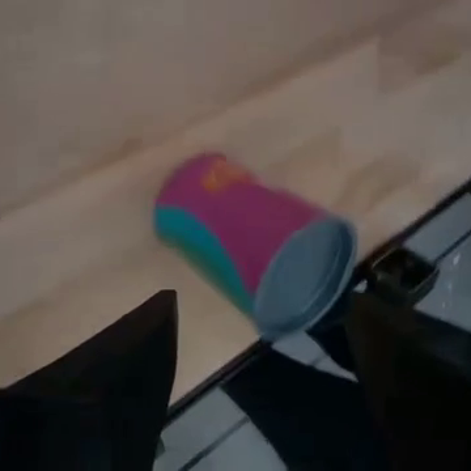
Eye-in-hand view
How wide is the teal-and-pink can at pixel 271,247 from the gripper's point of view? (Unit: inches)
about 2.1 inches
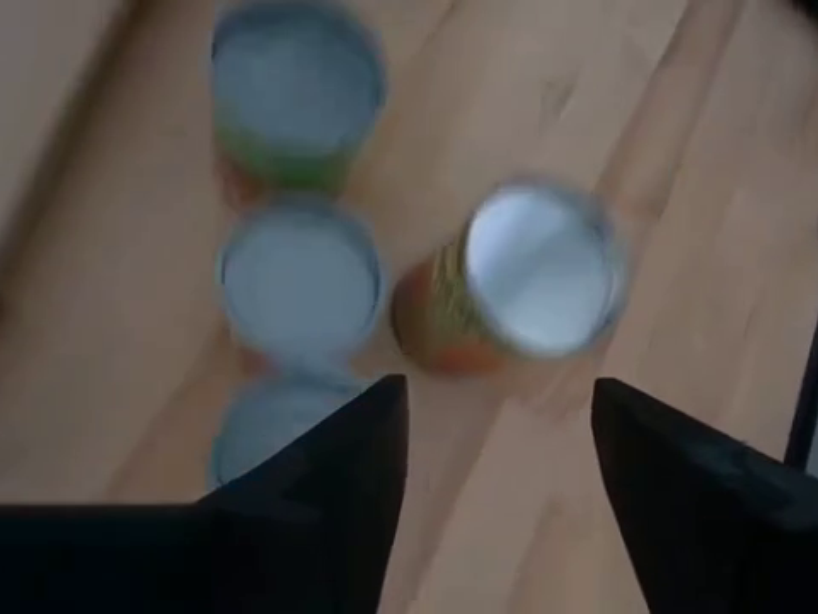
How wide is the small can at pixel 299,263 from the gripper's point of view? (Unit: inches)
about 2.4 inches
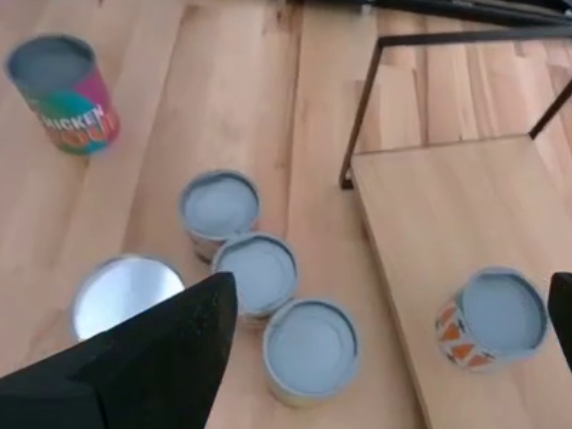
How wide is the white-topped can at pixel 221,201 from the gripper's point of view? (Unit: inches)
about 2.5 inches
